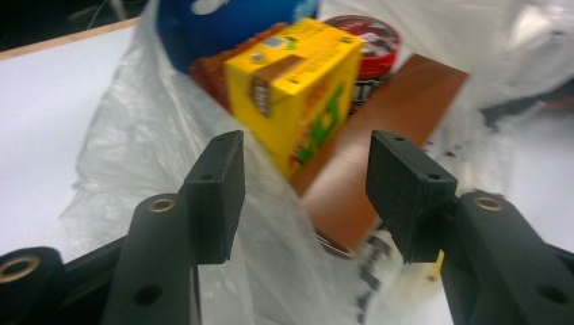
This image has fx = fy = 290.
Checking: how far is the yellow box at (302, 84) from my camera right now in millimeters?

Roughly 128mm.

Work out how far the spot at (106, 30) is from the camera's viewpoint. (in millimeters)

Roughly 395mm.

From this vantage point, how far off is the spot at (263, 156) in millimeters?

Roughly 161mm.

